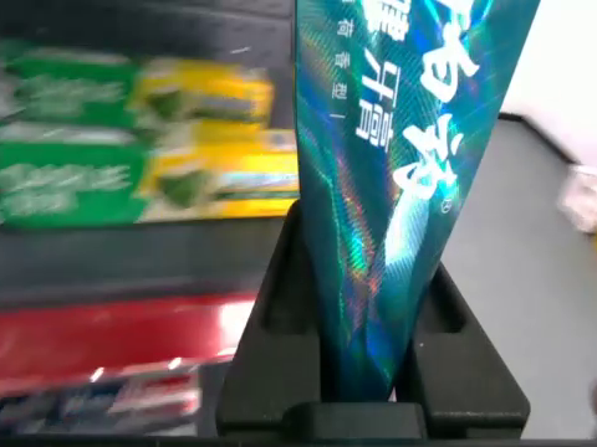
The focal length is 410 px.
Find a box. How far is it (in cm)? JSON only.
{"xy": [19, 174], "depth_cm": 20.5}
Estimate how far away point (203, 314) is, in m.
0.222
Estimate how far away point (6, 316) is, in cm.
18.9
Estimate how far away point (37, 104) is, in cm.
28.3
